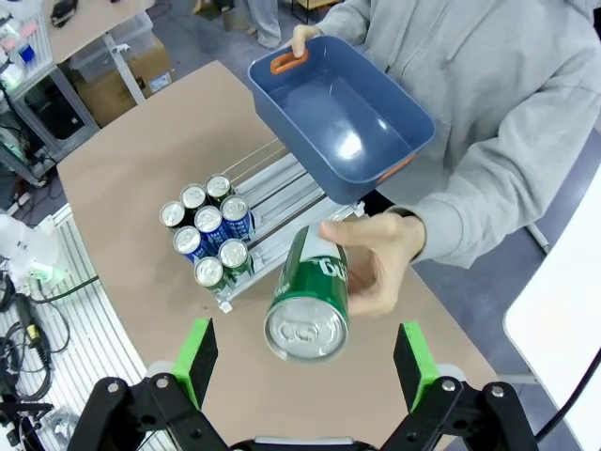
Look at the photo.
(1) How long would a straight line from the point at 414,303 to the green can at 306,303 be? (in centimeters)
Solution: About 56.4 cm apart.
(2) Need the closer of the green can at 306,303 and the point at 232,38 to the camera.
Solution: The green can at 306,303 is closest.
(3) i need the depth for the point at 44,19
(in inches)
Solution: About 53.5 in from the camera.
